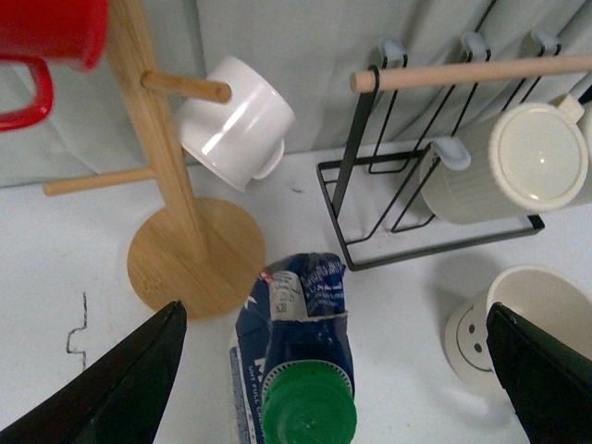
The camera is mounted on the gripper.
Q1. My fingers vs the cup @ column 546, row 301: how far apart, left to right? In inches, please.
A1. Right 7.7 inches

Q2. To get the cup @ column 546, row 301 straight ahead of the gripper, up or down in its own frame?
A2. Down

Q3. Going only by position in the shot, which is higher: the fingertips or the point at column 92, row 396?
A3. The fingertips

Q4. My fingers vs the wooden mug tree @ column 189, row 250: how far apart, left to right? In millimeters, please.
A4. Left 101 millimeters

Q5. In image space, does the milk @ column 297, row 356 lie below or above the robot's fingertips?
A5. Below

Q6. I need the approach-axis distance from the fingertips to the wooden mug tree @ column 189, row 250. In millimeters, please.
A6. About 189 millimeters

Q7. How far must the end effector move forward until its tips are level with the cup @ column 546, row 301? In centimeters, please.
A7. About 15.1 centimeters

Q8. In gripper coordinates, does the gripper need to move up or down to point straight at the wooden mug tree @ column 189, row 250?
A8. Down

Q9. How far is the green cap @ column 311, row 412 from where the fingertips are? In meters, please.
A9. About 0.037 meters

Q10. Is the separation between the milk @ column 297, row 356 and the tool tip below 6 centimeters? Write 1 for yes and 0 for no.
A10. 1

